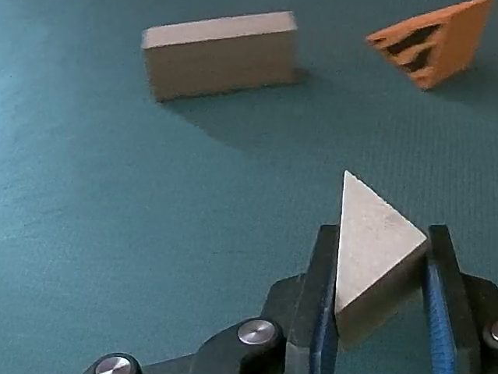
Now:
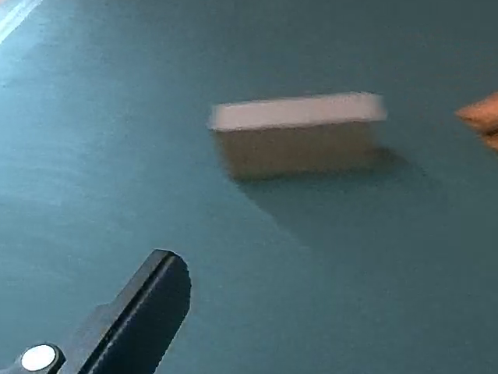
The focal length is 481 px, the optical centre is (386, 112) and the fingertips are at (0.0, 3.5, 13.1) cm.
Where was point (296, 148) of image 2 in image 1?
[223, 65]
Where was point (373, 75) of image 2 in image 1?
[291, 6]
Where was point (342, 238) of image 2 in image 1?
[269, 143]
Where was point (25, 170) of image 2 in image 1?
out of view
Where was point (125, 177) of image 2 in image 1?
[60, 110]
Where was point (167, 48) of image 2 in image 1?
out of view
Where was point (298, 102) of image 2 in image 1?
[226, 21]
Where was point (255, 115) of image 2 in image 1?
[187, 33]
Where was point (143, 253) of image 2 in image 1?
[80, 176]
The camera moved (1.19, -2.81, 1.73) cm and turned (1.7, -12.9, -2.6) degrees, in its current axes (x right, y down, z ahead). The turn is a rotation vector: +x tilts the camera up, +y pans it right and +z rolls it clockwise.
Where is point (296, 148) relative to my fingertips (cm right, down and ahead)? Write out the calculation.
Match in image 1: (223, 65)
Lens distortion: small
Corrected for the turn = (223, 65) rotated by (-1.7, 12.9, 2.6) degrees = (339, 77)
Disparity in y = 77 − 148 = -71 px
Pixels from centre = 77 − 112 = -35 px
Depth = (focal length × move down − pixels from centre × move ahead) / disparity = (481 × (-2.81) − (-35) × 1.73) / (-71) = (-1351.61 − (-60.55)) / (-71) = -1291.06 / (-71) = 18.2 cm
Right of the camera = (x − centre x) × depth / focal length = (296 − 386) × 18.2 / 481 = -3.4 cm
Down from the camera = (y − centre y) × depth / focal length = (148 − 112) × 18.2 / 481 = 1.4 cm
Offset = (right, down, depth) − fingertips = (-3.4, 1.4, 18.2) − (0.0, 3.5, 13.1) = (-3.4, -2.1, 5.1) cm
Would the fingertips close on that exact spot? no
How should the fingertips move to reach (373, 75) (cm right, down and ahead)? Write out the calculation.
Match in image 1: (291, 6)
Lens distortion: small
Corrected for the turn = (291, 6) rotated by (-1.7, 12.9, 2.6) degrees = (405, 21)
Disparity in y = 21 − 75 = -54 px
Pixels from centre = 21 − 112 = -91 px
Depth = (focal length × move down − pixels from centre × move ahead) / disparity = (481 × (-2.81) − (-91) × 1.73) / (-54) = (-1351.61 − (-157.43)) / (-54) = -1194.18 / (-54) = 22.1 cm
Right of the camera = (x − centre x) × depth / focal length = (373 − 386) × 22.1 / 481 = -0.6 cm
Down from the camera = (y − centre y) × depth / focal length = (75 − 112) × 22.1 / 481 = -1.7 cm
Offset = (right, down, depth) − fingertips = (-0.6, -1.7, 22.1) − (0.0, 3.5, 13.1) = (-0.6, -5.2, 9.0) cm
Would the fingertips close on that exact spot? no
